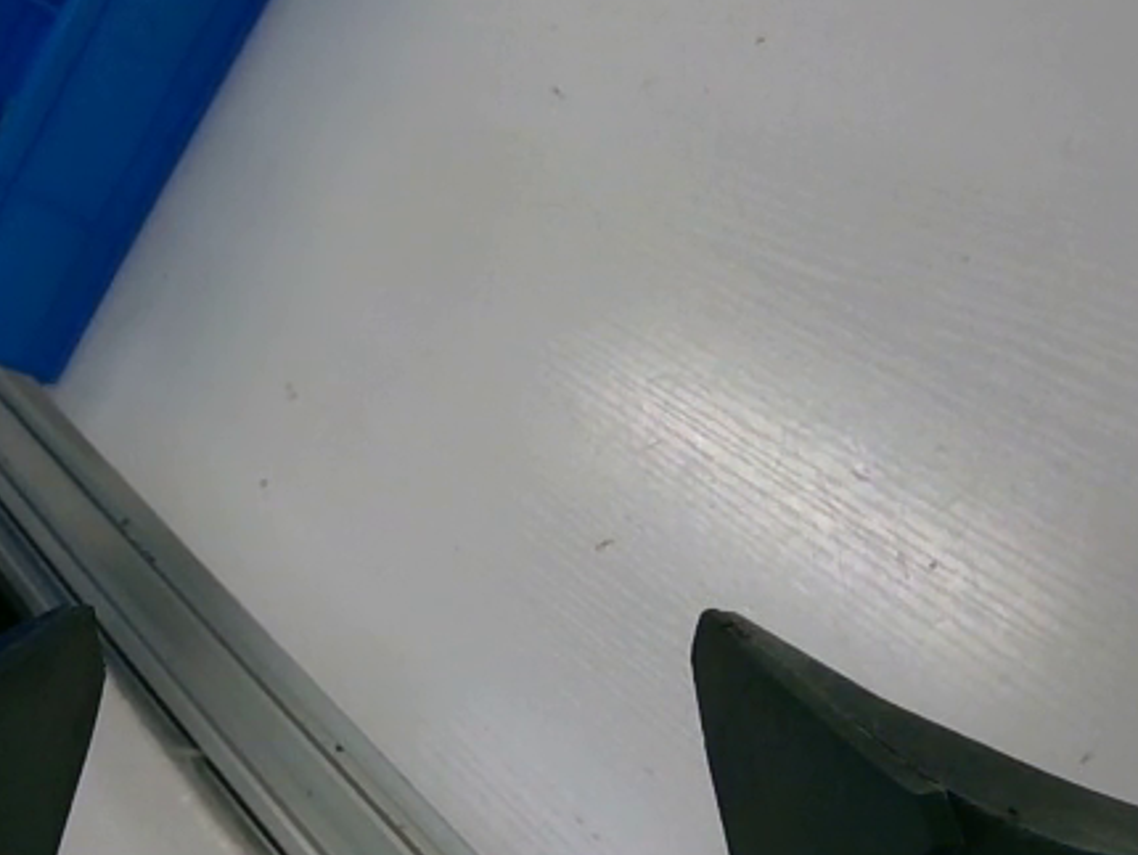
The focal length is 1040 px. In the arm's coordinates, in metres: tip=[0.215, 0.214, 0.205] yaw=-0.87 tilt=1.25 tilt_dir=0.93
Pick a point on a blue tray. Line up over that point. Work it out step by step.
Blue tray: pixel (19, 109)
Going straight down, the gripper lands at: (791, 735)
Offset right in the picture ≈ -0.281 m
Offset up in the picture ≈ 0.276 m
Picture right, in the arm's axes = (cos(yaw), sin(yaw)) = (cos(-0.87), sin(-0.87)) = (0.645, -0.764)
Picture up, in the arm's axes = (-sin(yaw), cos(yaw)) = (0.764, 0.645)
Move = offset right × picture right + offset up × picture up = -0.281 × (0.645, -0.764) + 0.276 × (0.764, 0.645) = (0.030, 0.393) m
New position = tip + move = (0.215, 0.214) + (0.030, 0.393) = (0.245, 0.607) m
Length of the move = √(0.030² + 0.393²) = 0.394 m
Lined up before the move (within 0.02 m)? 0.394 ≥ 0.02, so no
